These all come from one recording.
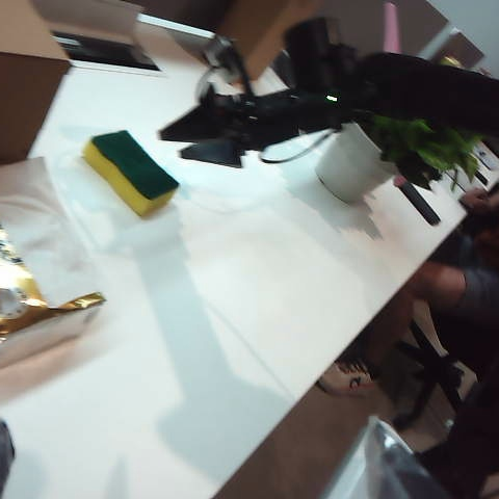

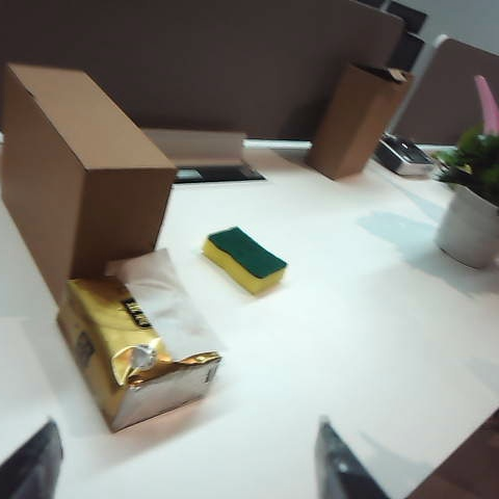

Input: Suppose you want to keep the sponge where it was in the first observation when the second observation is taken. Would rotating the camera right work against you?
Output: no
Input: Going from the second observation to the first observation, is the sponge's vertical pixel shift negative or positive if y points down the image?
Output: negative
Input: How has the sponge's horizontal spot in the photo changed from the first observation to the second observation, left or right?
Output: right
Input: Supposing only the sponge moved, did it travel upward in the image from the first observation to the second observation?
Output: no
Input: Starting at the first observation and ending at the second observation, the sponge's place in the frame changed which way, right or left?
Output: right
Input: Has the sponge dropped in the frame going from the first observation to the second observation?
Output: yes
